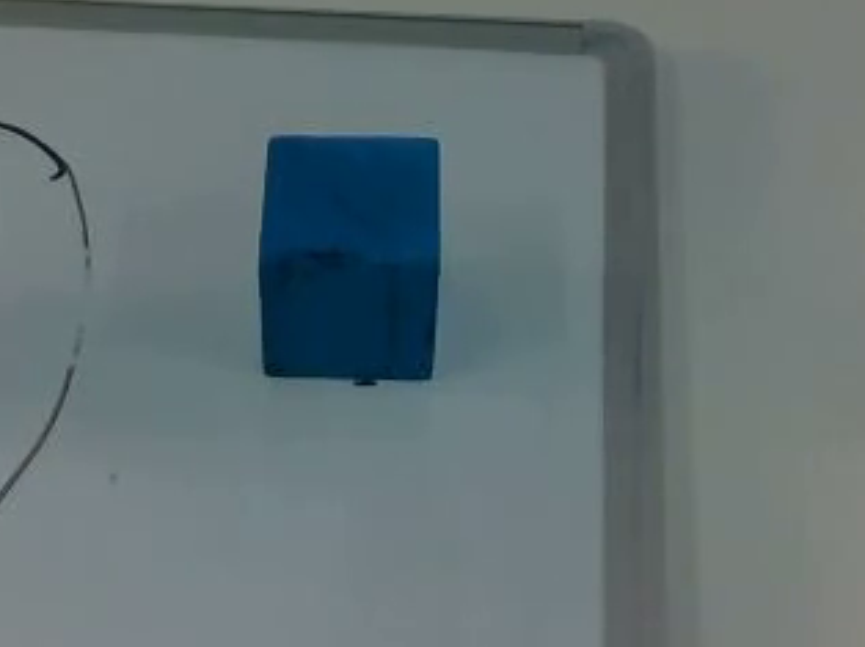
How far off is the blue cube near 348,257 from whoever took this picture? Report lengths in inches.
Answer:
Approximately 17.6 inches.
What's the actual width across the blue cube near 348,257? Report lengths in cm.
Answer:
Approximately 4.8 centimeters.
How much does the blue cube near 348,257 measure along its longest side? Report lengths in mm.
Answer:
Approximately 70 millimeters.
